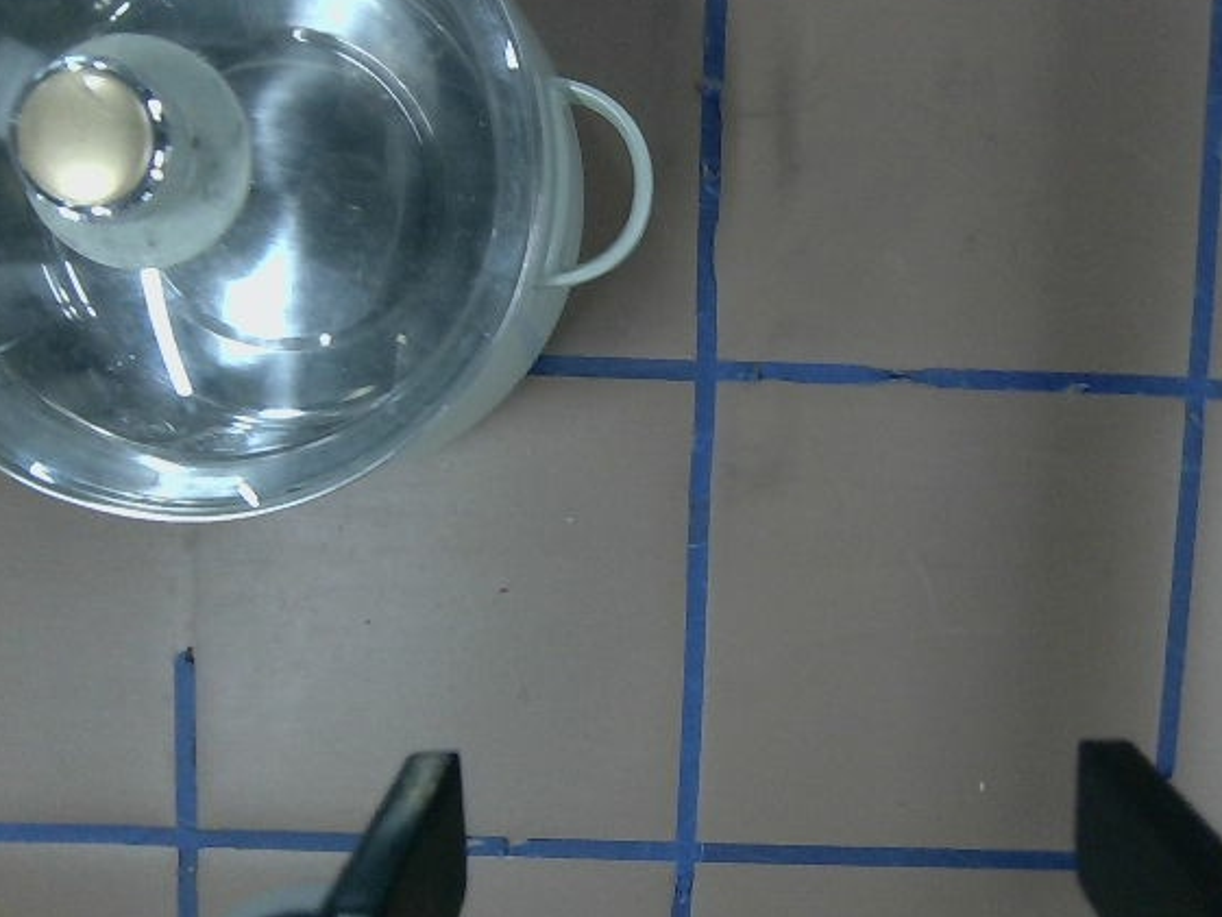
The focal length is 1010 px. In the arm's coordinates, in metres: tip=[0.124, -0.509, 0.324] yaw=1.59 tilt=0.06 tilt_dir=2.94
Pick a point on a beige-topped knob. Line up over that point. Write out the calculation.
Beige-topped knob: pixel (86, 136)
Where the gripper would land: (708, 500)
Error right in the picture ≈ -0.176 m
Error up in the picture ≈ 0.131 m
Picture right, in the arm's axes = (cos(yaw), sin(yaw)) = (cos(1.59), sin(1.59)) = (-0.019, 1.000)
Picture up, in the arm's axes = (-sin(yaw), cos(yaw)) = (-1.000, -0.019)
Move = error right × picture right + error up × picture up = -0.176 × (-0.019, 1.000) + 0.131 × (-1.000, -0.019) = (-0.128, -0.178) m
New position = tip + move = (0.124, -0.509) + (-0.128, -0.178) = (-0.004, -0.687) m
Length of the move = √((-0.128)² + (-0.178)²) = 0.219 m
Lined up to begin with (within 0.02 m)? 0.219 ≥ 0.02, so no
